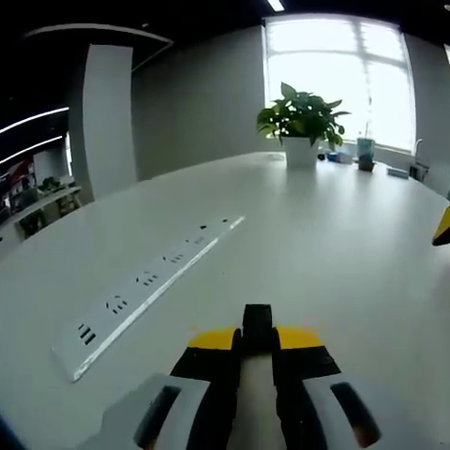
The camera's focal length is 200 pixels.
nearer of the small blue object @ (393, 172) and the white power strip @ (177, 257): The white power strip
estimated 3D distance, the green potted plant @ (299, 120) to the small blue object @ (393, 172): 21 in
